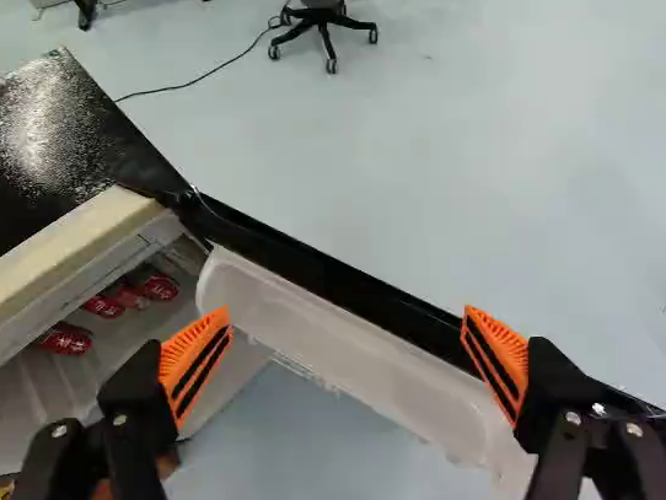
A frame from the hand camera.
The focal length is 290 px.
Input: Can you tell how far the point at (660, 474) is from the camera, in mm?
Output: 80
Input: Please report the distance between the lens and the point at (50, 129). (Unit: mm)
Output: 366
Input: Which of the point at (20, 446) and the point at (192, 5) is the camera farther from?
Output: point at (192, 5)
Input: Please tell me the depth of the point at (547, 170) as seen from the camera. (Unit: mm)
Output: 1257
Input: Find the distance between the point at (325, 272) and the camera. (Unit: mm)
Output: 281
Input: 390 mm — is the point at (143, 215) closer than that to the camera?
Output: yep
